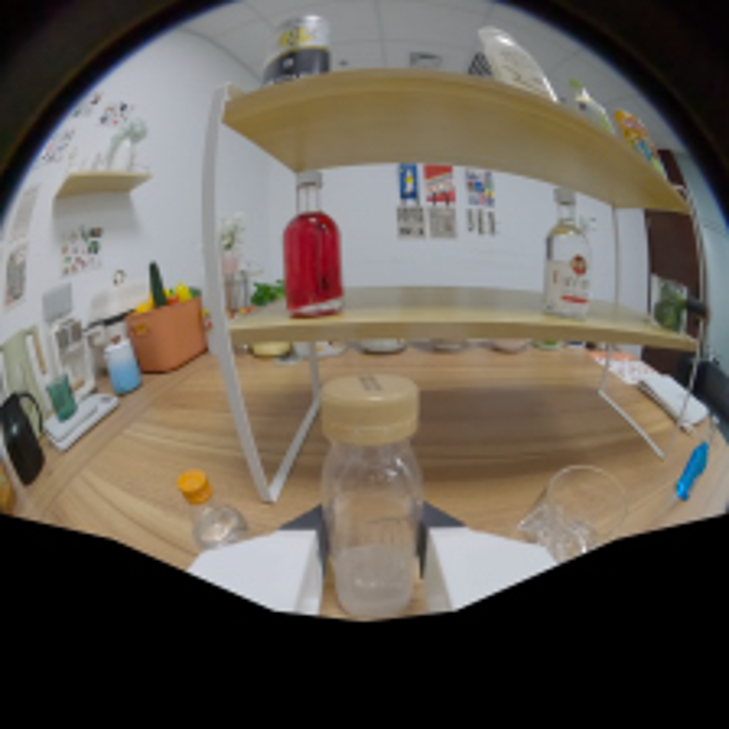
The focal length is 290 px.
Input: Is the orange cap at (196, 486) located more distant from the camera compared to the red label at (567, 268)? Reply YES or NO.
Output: NO.
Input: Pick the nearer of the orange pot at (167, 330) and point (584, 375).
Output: Point (584, 375).
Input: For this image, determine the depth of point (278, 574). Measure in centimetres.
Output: Around 6.2 centimetres.
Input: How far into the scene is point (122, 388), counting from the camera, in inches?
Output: Around 16.9 inches.
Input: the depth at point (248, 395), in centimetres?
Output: Around 43.2 centimetres.
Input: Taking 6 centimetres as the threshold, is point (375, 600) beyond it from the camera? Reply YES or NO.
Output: YES.
